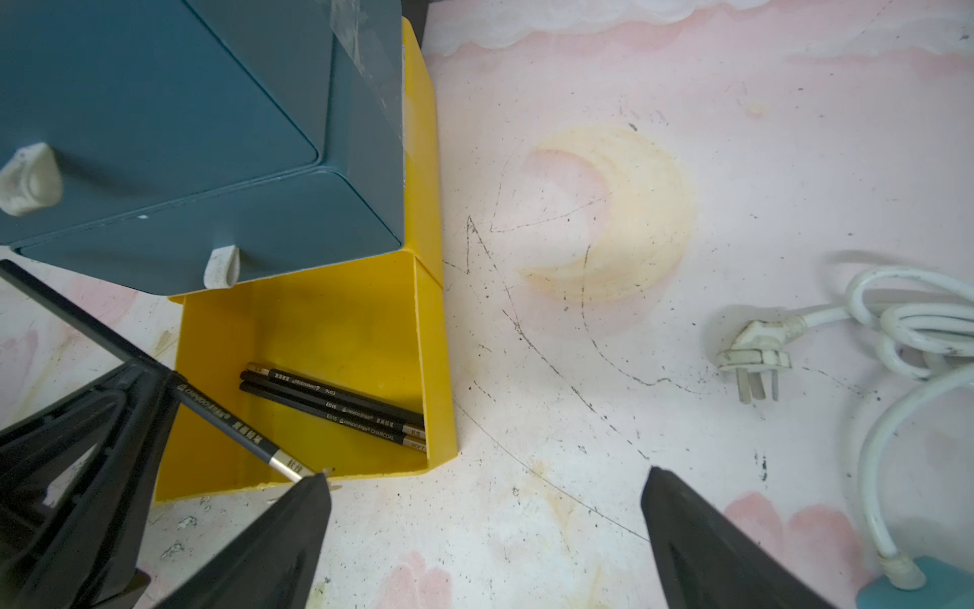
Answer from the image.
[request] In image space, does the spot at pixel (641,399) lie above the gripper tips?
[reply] yes
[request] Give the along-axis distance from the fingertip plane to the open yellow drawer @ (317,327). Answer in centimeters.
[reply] 18.5
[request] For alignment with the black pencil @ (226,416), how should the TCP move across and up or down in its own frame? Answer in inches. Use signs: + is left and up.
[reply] [4.4, -0.8]
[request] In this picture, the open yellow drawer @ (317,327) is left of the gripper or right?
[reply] left
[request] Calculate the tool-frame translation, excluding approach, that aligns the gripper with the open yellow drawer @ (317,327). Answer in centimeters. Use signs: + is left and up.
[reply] [14.2, -6.2]
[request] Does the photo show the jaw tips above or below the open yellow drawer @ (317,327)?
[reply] below
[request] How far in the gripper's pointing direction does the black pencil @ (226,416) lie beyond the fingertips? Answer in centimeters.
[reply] 4.8
